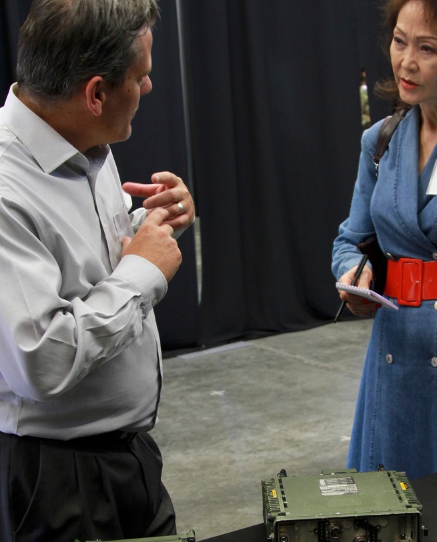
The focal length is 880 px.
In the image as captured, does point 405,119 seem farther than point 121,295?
Yes

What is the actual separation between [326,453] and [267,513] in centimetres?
232

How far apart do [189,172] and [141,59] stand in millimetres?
3707

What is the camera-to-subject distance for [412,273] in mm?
1905

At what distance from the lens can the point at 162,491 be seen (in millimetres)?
1644

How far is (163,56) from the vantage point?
16.0 feet

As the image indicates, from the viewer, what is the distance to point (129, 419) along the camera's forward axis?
1.48 metres

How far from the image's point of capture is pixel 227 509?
3.10 meters

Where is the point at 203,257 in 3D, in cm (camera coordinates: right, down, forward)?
(-9, -8, 518)

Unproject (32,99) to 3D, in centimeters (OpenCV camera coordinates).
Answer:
(-29, -27, 140)

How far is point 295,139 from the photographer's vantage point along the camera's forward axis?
5435 mm

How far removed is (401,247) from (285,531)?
862 millimetres

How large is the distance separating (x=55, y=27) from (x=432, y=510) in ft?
3.17

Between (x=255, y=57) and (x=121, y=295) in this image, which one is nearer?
(x=121, y=295)

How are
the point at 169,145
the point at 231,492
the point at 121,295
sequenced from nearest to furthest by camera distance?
the point at 121,295, the point at 231,492, the point at 169,145

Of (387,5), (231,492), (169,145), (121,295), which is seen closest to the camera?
(121,295)

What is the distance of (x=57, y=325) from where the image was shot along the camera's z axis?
1.24 meters

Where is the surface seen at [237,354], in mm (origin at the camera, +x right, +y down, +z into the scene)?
(107, 474, 5006)

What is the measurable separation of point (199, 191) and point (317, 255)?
908mm

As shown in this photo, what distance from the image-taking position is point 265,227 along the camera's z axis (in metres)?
5.31

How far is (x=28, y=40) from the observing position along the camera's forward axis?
53.2 inches

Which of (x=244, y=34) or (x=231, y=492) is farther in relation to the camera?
(x=244, y=34)

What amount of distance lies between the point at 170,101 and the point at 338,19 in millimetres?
1311
